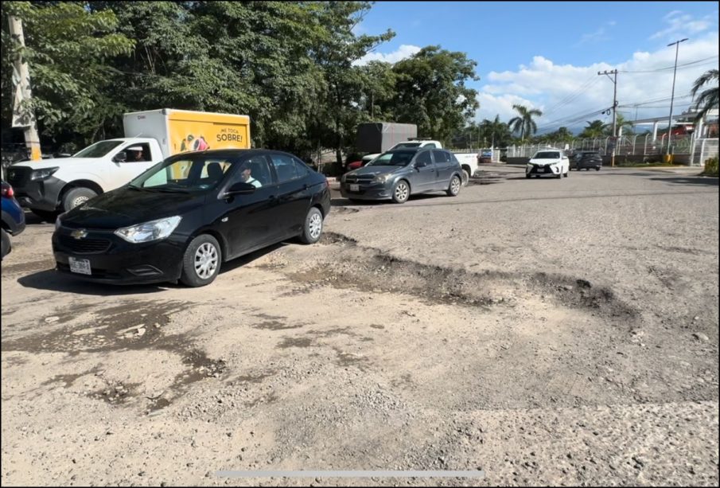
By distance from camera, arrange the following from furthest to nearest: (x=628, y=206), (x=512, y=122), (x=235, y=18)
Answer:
1. (x=512, y=122)
2. (x=235, y=18)
3. (x=628, y=206)

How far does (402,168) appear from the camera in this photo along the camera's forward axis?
12828mm

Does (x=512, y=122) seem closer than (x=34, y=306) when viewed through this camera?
No

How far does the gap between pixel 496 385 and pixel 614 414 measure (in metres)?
0.68

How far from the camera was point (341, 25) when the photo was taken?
2402cm

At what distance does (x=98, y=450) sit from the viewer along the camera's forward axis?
2404mm

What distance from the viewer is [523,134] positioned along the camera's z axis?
216ft

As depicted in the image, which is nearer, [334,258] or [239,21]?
[334,258]

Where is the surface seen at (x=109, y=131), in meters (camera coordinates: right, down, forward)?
(-9.69, -4.34, 18.31)

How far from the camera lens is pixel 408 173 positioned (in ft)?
42.2

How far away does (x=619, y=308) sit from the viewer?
4352 millimetres

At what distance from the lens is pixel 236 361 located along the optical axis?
3428 millimetres

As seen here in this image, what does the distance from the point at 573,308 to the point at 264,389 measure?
3047 mm

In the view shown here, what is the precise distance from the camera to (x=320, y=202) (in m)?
7.75

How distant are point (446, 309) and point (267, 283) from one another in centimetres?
222

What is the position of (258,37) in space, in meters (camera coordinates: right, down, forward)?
(-3.87, -7.90, 18.17)

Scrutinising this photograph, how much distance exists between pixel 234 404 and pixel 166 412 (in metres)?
0.38

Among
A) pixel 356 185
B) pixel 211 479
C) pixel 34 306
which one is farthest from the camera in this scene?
pixel 356 185

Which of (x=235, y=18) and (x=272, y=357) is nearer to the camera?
(x=272, y=357)

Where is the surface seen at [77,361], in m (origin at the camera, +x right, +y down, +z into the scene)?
(-2.03, 0.84, 3.40)

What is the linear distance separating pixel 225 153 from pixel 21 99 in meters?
8.06

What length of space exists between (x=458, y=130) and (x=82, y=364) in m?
37.6

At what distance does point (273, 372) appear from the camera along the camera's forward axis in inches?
128
